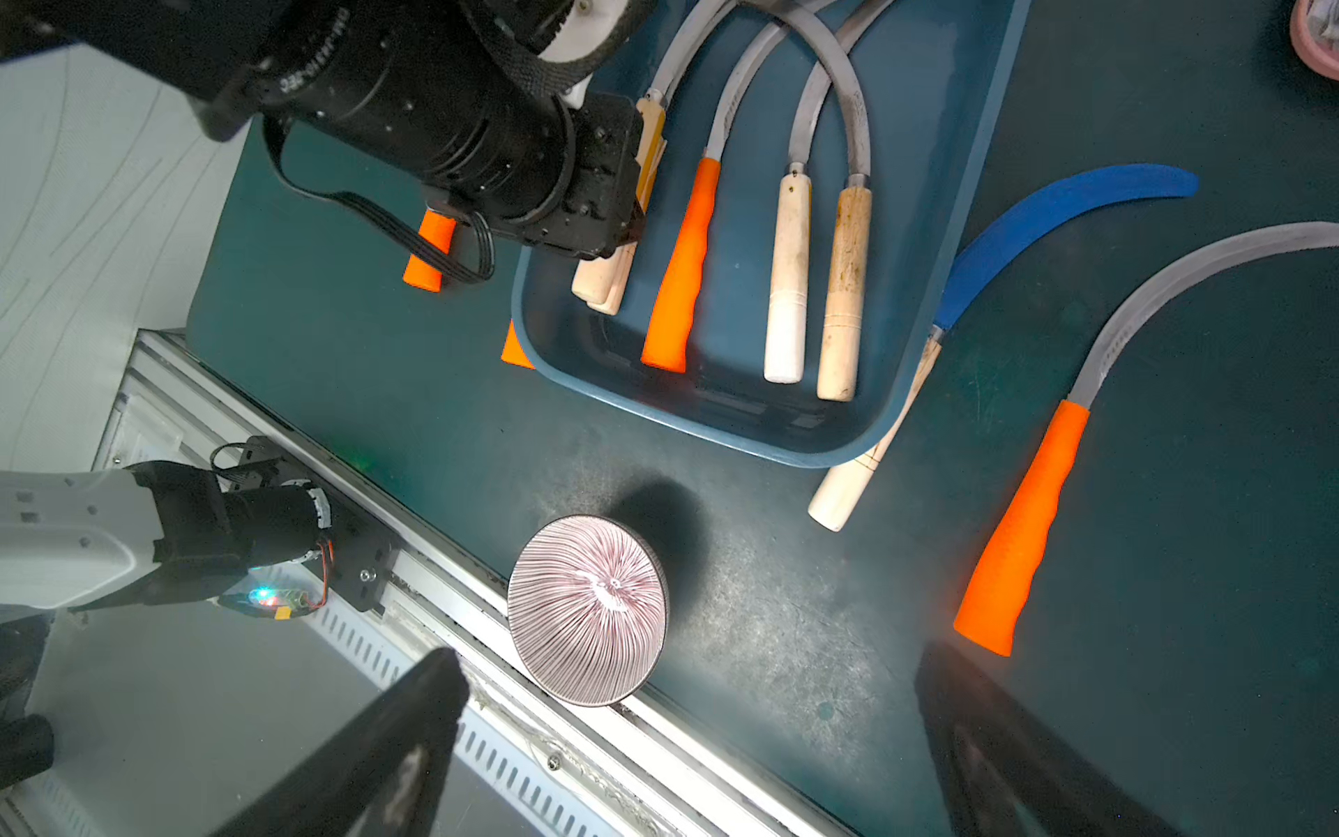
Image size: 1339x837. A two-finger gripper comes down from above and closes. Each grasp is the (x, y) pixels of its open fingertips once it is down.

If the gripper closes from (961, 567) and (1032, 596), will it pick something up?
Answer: Yes

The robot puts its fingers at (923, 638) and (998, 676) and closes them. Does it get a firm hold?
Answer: No

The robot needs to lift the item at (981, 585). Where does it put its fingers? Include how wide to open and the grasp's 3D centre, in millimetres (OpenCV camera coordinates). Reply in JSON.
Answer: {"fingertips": [[973, 512], [1071, 552]], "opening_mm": 55, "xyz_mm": [210, 68, 286]}

